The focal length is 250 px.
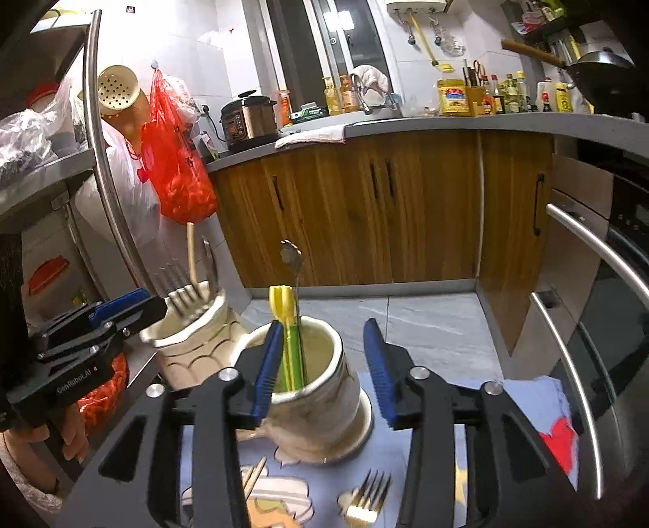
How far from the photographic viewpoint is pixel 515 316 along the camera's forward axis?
0.576 metres

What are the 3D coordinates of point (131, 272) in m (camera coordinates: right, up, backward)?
(-0.383, -0.011, -0.397)

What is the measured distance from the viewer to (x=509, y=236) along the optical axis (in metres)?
0.604

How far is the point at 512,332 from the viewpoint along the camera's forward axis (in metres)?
0.587

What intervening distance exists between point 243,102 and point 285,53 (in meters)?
0.732

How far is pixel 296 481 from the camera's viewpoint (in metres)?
0.165

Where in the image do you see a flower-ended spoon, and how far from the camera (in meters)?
(292, 260), 0.193 meters

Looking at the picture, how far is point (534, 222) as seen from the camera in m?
0.439

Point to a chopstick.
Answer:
(254, 477)

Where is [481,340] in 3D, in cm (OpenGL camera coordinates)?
(63.2, -29.1, -80.9)

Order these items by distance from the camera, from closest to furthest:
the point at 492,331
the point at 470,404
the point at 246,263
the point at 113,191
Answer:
the point at 470,404 → the point at 113,191 → the point at 492,331 → the point at 246,263

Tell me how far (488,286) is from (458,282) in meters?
0.194

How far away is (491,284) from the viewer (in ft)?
2.620

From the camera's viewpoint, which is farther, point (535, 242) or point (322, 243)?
point (322, 243)

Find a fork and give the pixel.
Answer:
[367, 500]

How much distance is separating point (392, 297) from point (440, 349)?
0.381 m

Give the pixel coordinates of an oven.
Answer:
(600, 284)

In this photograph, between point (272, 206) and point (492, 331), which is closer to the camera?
point (492, 331)

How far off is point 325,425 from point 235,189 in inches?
43.05

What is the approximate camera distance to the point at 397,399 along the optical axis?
70 mm

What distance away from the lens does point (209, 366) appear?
0.158 meters
